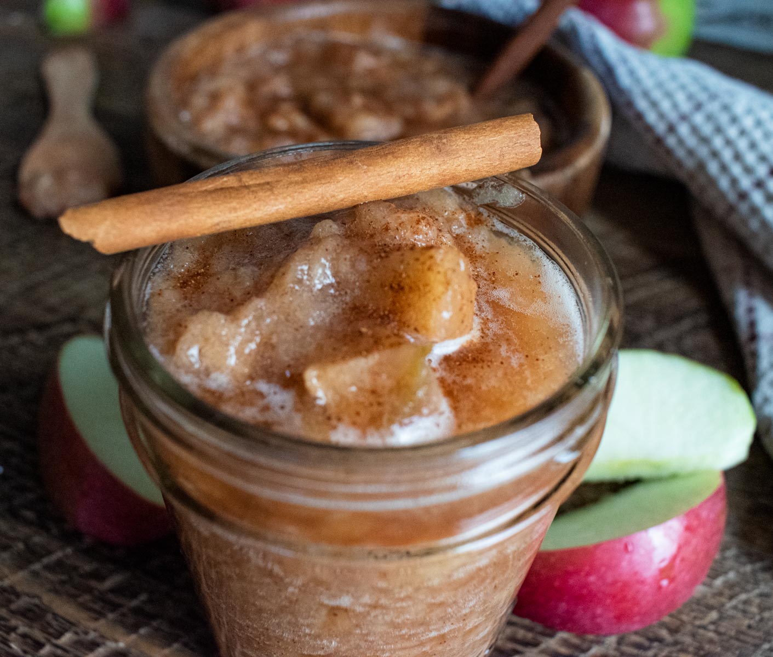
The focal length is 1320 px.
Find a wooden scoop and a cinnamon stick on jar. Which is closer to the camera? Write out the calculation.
Wooden scoop: at (68, 142), depth: about 37.6 cm
Cinnamon stick on jar: at (306, 184), depth: about 21.7 cm
Depths: 21.7 < 37.6
Closer: cinnamon stick on jar
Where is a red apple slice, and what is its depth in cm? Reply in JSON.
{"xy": [95, 451], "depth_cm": 26.7}
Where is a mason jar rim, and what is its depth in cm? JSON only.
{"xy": [298, 446], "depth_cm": 18.8}
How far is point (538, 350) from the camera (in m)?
0.211
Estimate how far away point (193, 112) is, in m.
0.353
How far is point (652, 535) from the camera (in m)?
0.257
